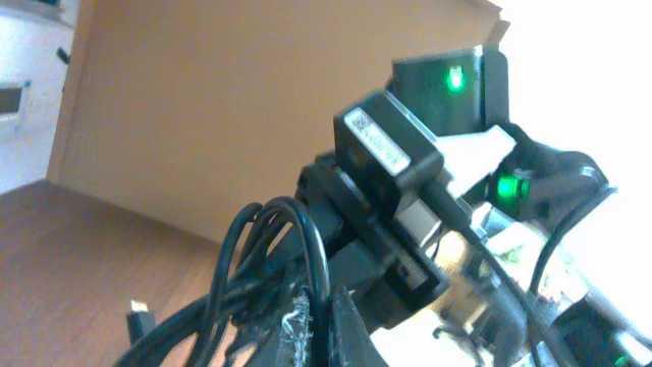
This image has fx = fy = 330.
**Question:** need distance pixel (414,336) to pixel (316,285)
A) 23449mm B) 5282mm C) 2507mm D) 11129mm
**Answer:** C)

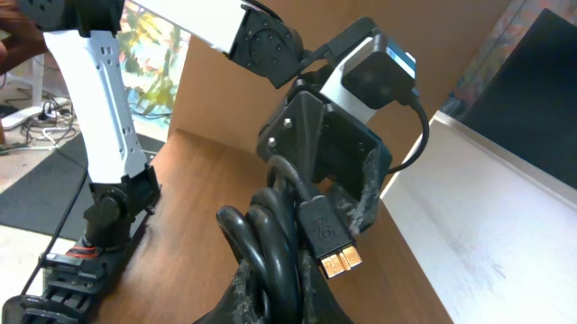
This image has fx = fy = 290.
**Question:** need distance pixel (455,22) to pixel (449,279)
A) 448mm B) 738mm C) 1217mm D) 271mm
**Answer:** B)

